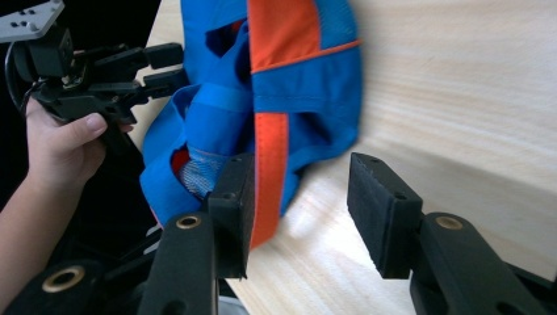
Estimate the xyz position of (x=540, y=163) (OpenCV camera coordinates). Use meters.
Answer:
(0.085, 0.002, 0.092)

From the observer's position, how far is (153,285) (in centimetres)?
4.9

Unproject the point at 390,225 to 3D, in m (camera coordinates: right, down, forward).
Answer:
(0.028, 0.017, 0.070)

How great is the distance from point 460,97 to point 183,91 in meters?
0.180

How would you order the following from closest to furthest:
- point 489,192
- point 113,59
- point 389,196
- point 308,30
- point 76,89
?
point 389,196 < point 489,192 < point 308,30 < point 76,89 < point 113,59

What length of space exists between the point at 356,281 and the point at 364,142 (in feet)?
0.212

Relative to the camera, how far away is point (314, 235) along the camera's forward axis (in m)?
0.150

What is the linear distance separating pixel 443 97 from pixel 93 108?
0.273 meters

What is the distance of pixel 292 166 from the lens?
5.94 inches

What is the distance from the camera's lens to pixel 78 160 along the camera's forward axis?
294mm

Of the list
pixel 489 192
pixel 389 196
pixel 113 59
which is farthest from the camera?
pixel 113 59

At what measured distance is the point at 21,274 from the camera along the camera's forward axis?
323mm

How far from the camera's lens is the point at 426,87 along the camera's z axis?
0.402ft

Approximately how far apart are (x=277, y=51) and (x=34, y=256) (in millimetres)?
379

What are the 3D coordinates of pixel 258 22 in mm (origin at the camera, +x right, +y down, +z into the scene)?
(-9, -61, 129)

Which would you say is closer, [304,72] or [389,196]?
[389,196]

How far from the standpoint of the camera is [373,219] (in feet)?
0.260

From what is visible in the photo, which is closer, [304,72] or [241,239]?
[241,239]

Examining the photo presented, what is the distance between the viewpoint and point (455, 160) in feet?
0.359

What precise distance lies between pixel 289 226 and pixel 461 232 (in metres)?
0.109

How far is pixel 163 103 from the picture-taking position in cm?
34.6

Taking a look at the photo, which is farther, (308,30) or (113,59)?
(113,59)
